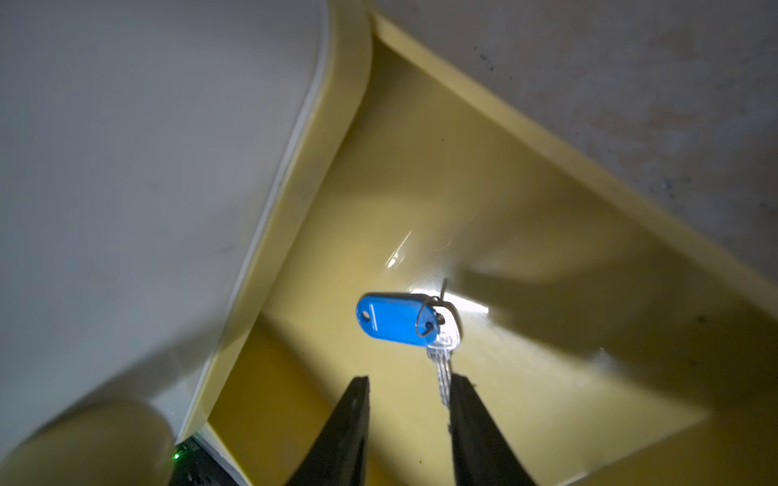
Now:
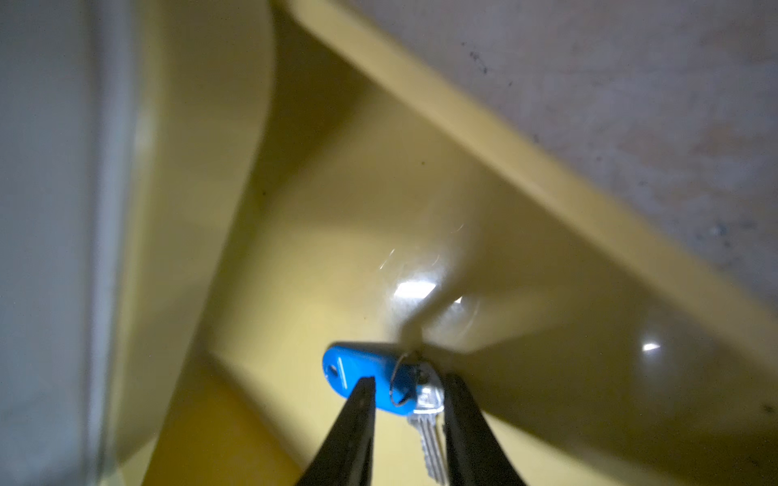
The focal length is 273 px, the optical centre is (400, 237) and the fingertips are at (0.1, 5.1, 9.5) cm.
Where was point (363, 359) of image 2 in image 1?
[392, 304]
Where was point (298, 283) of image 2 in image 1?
[339, 245]
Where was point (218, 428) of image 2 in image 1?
[266, 369]
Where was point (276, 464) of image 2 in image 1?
[311, 400]
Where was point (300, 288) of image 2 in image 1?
[340, 249]
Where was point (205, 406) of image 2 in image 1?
[256, 352]
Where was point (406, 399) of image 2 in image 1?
[428, 332]
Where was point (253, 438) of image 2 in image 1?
[292, 378]
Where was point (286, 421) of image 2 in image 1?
[320, 366]
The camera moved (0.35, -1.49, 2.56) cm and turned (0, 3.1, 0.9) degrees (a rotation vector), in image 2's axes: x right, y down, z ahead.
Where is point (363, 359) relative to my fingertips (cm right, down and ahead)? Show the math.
Match in image 1: (392, 304)
Lens distortion: small
Corrected for the turn = (392, 304) rotated by (0, -3.1, -0.9) degrees = (378, 304)
Shift in y = 304 - 359 = -55 px
Pixels from centre = 304 - 237 = 67 px
Depth = (focal length * move down - pixels from centre * move ahead) / shift = (273 * (-1.49) - 67 * 2.56) / (-55) = (-406.77 - 171.52) / (-55) = -578.29 / (-55) = 10.5 cm
Right of the camera ≈ -1.4 cm
Down from the camera ≈ 4.4 cm
From the fingertips = (right, down, depth) - fingertips = (-1.4, 4.4, 10.5) - (0.1, 5.1, 9.5) = (-1.5, -0.7, 1.0) cm
Would closing now pinch that exact spot? maybe
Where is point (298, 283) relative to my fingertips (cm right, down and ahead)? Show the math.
Match in image 1: (339, 245)
Lens distortion: small
Corrected for the turn = (339, 245) rotated by (0, -3.1, -0.9) degrees = (323, 246)
Shift in y = 246 - 283 = -37 px
Pixels from centre = 246 - 237 = 9 px
Depth = (focal length * move down - pixels from centre * move ahead) / shift = (273 * (-1.49) - 9 * 2.56) / (-37) = (-406.77 - 23.04) / (-37) = -429.81 / (-37) = 11.6 cm
Right of the camera ≈ -4.3 cm
Down from the camera ≈ 1.8 cm
From the fingertips = (right, down, depth) - fingertips = (-4.3, 1.8, 11.6) - (0.1, 5.1, 9.5) = (-4.4, -3.3, 2.1) cm
Would closing now pinch that exact spot? no
